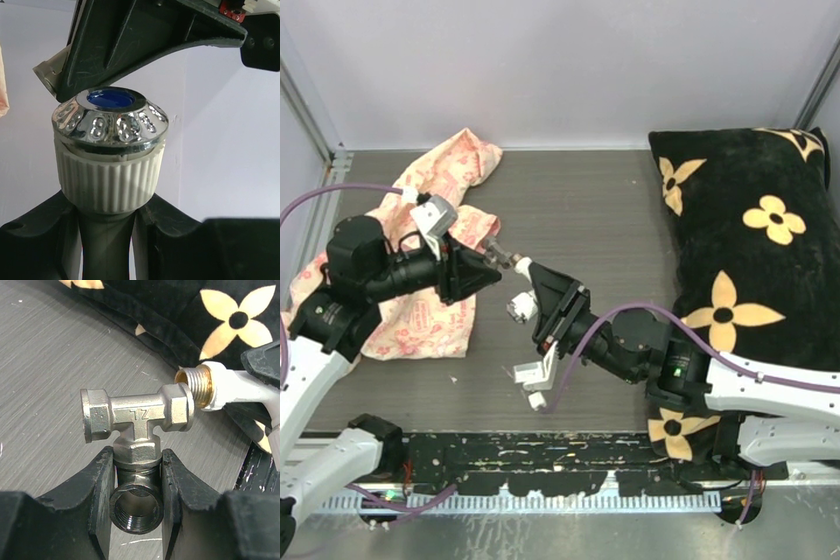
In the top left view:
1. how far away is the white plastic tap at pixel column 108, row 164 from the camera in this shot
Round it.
8 cm
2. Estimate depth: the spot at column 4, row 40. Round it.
71 cm
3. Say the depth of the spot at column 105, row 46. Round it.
15 cm
